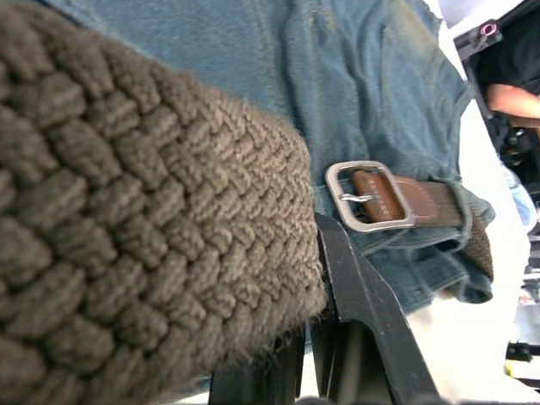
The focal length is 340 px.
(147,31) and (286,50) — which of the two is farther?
(286,50)

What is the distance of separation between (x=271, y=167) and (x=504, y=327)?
17.50 inches

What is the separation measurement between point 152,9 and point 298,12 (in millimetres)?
111

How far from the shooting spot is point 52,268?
0.131 ft

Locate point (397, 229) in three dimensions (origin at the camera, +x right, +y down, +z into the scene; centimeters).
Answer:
(7.1, 1.5, 19.1)

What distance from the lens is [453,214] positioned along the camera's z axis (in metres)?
0.229

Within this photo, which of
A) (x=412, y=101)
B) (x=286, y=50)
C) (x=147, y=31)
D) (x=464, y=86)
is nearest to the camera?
(x=147, y=31)

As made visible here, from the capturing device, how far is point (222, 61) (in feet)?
0.559

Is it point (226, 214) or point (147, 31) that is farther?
point (147, 31)

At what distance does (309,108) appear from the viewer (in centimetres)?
19.9

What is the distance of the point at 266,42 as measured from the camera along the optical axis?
195mm

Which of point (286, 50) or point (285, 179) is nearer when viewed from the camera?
point (285, 179)

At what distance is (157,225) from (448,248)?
23.0 cm

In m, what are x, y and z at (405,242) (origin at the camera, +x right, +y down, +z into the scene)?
(0.079, 0.023, 0.199)

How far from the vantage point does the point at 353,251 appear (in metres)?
0.072

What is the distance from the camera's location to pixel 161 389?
0.047m

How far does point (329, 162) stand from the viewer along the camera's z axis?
19.8cm

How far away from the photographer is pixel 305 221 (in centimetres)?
6.6

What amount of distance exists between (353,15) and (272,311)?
28.7cm

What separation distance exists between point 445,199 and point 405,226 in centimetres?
6.6

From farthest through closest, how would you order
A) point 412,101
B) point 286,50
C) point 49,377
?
point 412,101 → point 286,50 → point 49,377

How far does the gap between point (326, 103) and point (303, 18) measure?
0.063 metres

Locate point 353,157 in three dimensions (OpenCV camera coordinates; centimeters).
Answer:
(5.2, -2.8, 21.3)
